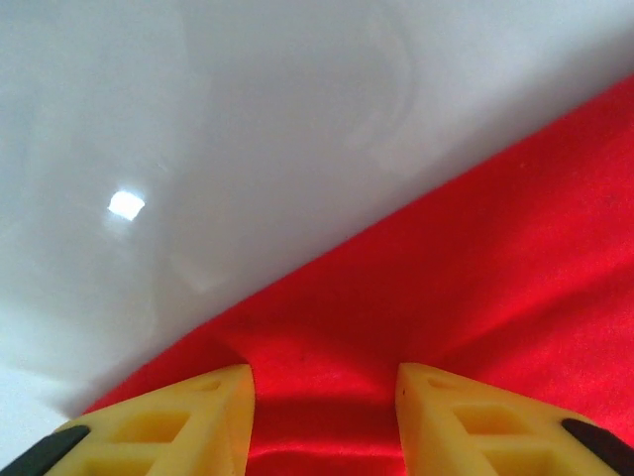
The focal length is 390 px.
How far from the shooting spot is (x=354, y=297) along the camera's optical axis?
0.270 feet

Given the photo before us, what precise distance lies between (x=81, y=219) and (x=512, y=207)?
83mm

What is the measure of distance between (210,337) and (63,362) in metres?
0.035

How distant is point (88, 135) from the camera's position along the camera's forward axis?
6.6 cm

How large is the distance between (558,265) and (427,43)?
0.174ft

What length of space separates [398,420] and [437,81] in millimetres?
75

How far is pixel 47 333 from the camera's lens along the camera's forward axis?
83mm

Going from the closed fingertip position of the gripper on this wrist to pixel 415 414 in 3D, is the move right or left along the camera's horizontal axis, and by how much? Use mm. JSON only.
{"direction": "right", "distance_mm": 18}

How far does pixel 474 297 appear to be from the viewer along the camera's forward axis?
84mm

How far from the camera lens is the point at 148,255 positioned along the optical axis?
0.077 m

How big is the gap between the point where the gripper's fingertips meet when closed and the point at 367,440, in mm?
18

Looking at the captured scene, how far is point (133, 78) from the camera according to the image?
0.063 m

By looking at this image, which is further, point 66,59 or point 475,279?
point 475,279

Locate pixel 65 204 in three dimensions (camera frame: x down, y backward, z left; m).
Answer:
(-0.006, -0.071, 0.046)

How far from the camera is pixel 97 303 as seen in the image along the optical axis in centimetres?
8.1

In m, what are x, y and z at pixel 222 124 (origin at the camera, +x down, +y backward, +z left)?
(-0.020, -0.068, 0.017)

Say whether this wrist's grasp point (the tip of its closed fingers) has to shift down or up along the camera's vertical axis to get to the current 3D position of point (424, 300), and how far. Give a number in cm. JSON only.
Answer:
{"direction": "up", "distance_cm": 2.1}

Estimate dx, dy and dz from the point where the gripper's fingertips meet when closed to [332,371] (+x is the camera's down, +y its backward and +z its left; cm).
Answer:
(-0.5, 0.5, -0.2)

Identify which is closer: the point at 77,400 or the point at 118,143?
the point at 118,143

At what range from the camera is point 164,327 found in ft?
0.278

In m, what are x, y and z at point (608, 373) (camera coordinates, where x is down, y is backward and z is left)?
(0.033, -0.093, -0.070)

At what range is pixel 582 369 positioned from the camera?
0.302 feet

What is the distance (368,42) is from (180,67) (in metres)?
0.031
